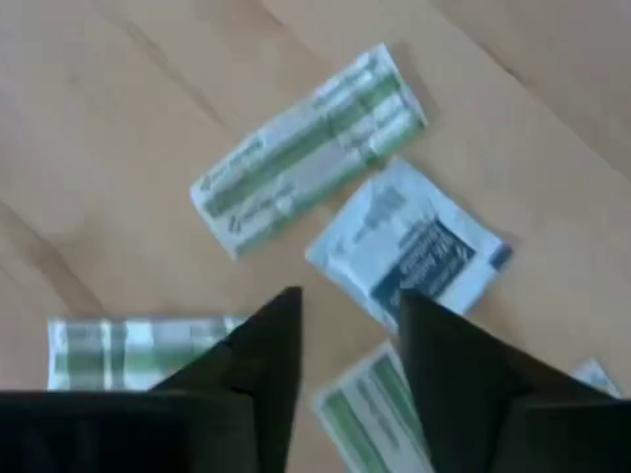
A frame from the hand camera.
(1) Depth reading at pixel (540, 319)? [millimeters] Answer in JSON.
Solution: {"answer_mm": 150}
(2) What's the distance to pixel (75, 121) from the camera position? [millimeters] Answer in JSON.
Solution: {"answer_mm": 168}
(3) Depth reading at pixel (444, 358)? [millimeters] Answer in JSON.
Solution: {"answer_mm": 77}
(4) In three-dimensional space, how far apart are pixel (289, 243) and pixel (540, 319)? [millimeters] Answer in JSON.
Solution: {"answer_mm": 94}
(5) Tell me how far into the scene pixel (289, 243) sits, measured from the camera. [millimeters] Answer in JSON.
Solution: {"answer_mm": 158}
(6) How far is it from pixel (444, 358) over to pixel (75, 121)? [millimeters] Answer in JSON.
Solution: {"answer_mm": 164}
(7) How distant is pixel (224, 196) from pixel (554, 101)? [millimeters] Answer in JSON.
Solution: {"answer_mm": 129}
(8) How far away does pixel (554, 101) sit from the point where this was shot? [millimeters] Answer in JSON.
Solution: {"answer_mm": 158}
